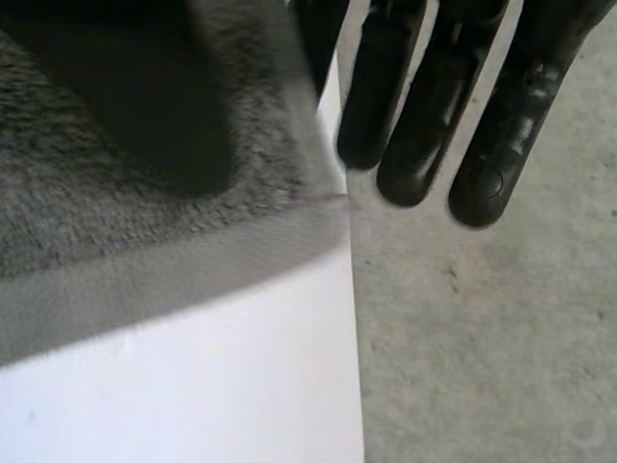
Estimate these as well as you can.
Q1. Find the distance between the spot at pixel (458, 349) and the camera.
(a) 522 mm
(b) 280 mm
A1. (a)

Q2. Is it more than 300 mm from the camera to the spot at pixel (360, 432)?
(a) Yes
(b) No
A2. (a)

Q3. Depth ordering question: the spot at pixel (590, 59) in front of the spot at pixel (405, 389) relative to the camera?
(a) No
(b) Yes
A3. (b)

Q4. Find the depth of the spot at pixel (498, 419).
(a) 261 mm
(b) 515 mm
(c) 67 mm
(d) 132 mm
A4. (b)

Q5. Find the depth of the spot at pixel (384, 211).
(a) 534 mm
(b) 771 mm
A5. (a)

